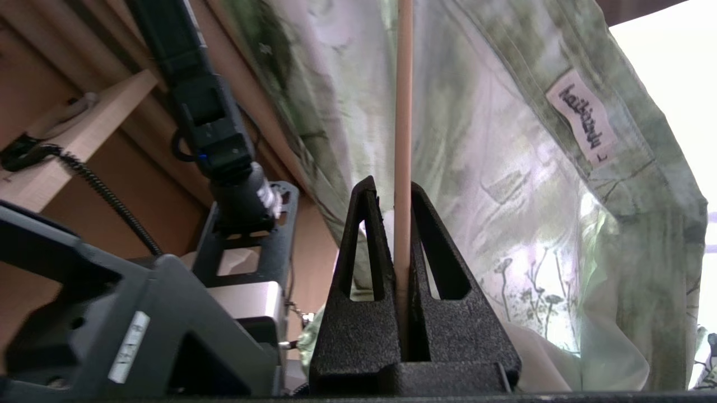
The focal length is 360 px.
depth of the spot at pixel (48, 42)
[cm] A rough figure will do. Depth: 121 cm.
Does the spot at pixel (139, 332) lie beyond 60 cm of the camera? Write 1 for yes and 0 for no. 0
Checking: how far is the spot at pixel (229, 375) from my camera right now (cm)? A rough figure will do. I'd estimate 34 cm.
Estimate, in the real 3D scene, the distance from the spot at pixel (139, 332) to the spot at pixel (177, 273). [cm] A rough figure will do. Around 5 cm, point to point.
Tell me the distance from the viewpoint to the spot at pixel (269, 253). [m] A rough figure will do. Its depth is about 0.55 m.
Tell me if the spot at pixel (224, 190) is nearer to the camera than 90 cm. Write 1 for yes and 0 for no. 1
